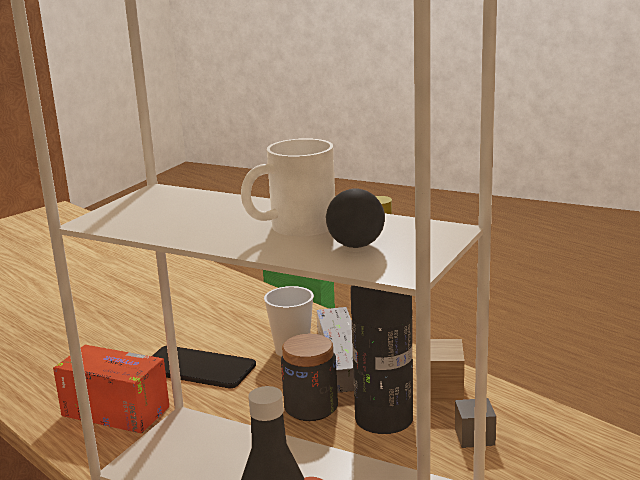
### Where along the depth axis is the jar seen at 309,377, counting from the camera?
About 112 cm.

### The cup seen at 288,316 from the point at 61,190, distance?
About 99 cm.

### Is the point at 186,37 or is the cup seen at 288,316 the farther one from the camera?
The point at 186,37.

